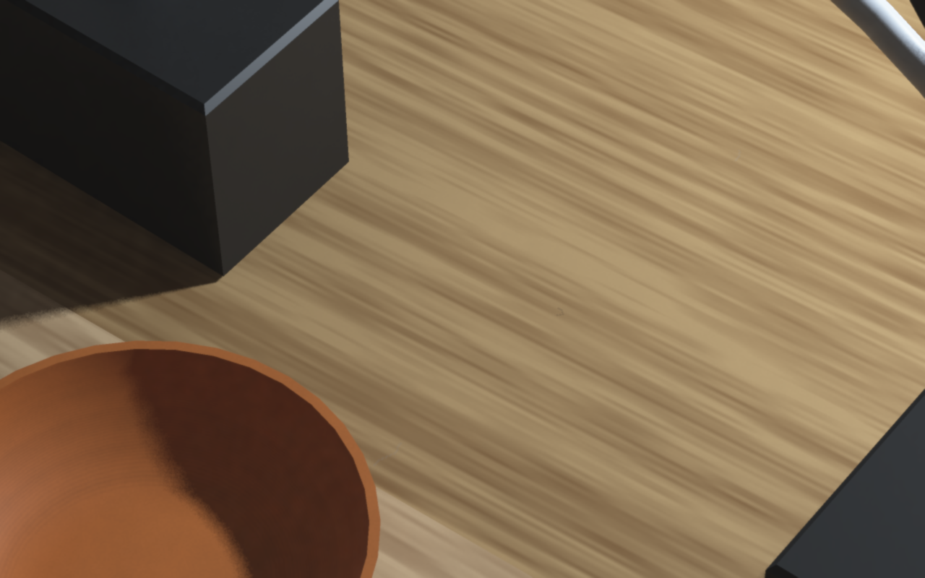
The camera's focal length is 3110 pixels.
What's the depth of the point at column 28, row 6 in this frame?
904mm.
distance camera the point at column 121, row 97
Maybe 900mm.
How far are the point at column 265, row 37 and the point at column 495, row 498 from each other?
The distance is about 148mm.
Does the point at column 400, row 313 sit beyond the 700mm mark from the camera? (Y/N)
Y
